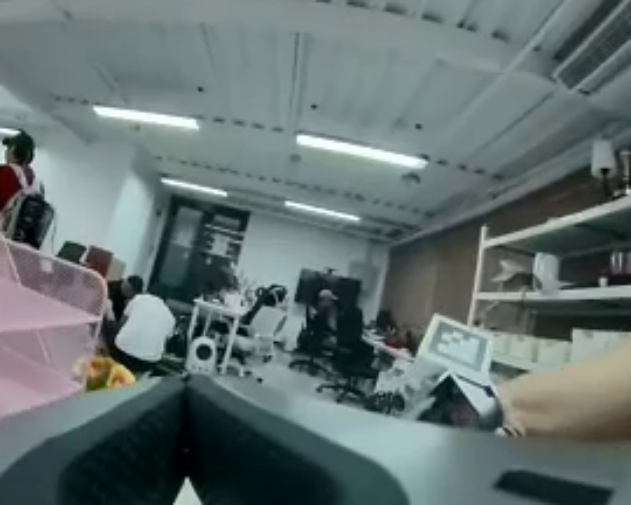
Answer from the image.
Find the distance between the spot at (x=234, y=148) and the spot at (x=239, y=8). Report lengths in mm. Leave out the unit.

2596

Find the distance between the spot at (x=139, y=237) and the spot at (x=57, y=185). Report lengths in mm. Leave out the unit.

1413

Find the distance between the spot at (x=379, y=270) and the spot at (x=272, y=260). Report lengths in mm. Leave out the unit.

1652

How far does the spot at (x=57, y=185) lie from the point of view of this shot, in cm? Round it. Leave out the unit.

382

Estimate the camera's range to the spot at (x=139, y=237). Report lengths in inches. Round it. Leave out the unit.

183

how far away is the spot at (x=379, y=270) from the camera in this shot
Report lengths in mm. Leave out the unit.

5655

